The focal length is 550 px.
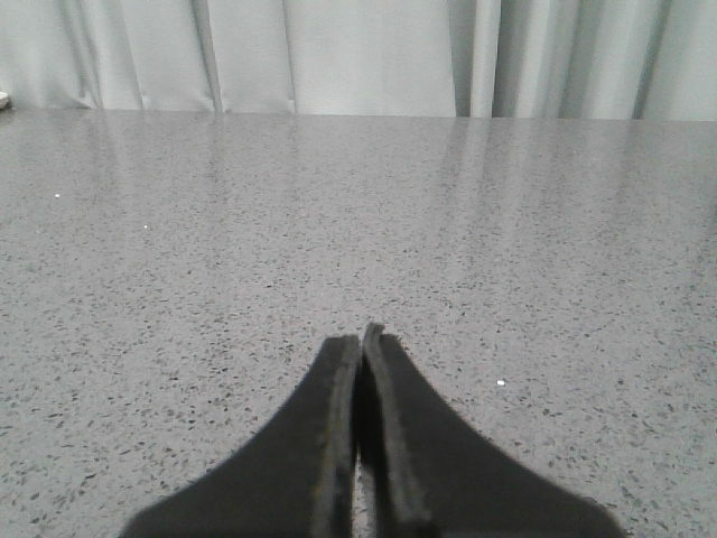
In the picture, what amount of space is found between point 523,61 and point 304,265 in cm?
47.7

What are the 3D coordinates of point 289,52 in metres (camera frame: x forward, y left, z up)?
(0.650, 0.082, 0.226)

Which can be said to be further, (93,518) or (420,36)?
(420,36)

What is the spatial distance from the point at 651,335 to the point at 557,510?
234mm

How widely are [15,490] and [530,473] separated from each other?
181mm

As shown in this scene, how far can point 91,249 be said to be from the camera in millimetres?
334

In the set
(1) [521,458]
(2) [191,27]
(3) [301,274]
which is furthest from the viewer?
(2) [191,27]

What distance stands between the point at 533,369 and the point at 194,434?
0.14 metres

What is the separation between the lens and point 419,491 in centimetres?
6.4

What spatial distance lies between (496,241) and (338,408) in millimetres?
285

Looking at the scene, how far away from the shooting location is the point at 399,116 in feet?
2.19

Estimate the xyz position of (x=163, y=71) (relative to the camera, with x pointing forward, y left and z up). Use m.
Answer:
(0.645, 0.229, 0.201)

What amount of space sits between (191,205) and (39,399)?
20.4 centimetres

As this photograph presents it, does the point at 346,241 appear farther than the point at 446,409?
Yes

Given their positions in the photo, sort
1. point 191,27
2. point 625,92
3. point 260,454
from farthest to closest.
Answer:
point 625,92, point 191,27, point 260,454

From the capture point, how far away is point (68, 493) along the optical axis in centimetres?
17.9

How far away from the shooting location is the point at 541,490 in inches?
2.54

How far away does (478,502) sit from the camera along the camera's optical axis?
6.2 cm

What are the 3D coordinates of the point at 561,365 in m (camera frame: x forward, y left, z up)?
(0.241, -0.088, -0.053)

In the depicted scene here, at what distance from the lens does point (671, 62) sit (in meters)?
0.67

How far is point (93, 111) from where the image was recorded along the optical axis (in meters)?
0.66

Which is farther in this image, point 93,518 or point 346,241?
point 346,241

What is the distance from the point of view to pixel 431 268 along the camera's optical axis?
0.32m
